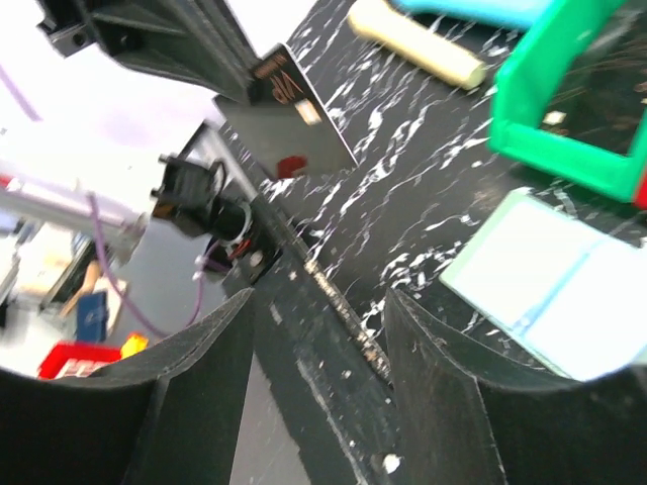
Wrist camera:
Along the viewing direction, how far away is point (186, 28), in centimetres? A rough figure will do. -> 16 cm
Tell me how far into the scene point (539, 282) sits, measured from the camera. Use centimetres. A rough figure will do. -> 31 cm
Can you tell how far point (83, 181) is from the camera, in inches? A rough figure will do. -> 17 in
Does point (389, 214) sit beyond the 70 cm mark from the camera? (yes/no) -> No
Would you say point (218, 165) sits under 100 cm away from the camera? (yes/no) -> Yes
